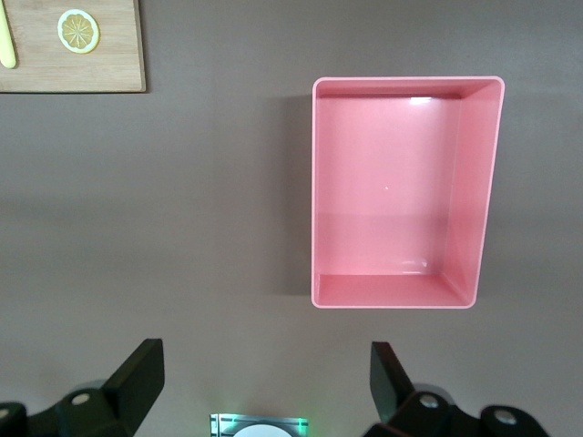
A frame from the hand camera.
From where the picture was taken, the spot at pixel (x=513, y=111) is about 0.536m away.
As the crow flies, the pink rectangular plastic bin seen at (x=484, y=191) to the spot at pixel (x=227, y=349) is 0.511m.
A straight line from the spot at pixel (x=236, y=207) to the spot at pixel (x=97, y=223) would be 0.244m long.
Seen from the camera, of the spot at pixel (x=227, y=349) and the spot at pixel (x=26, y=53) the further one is the spot at pixel (x=227, y=349).
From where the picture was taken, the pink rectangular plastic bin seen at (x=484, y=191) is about 0.482m away.
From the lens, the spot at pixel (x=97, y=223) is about 0.605m away.
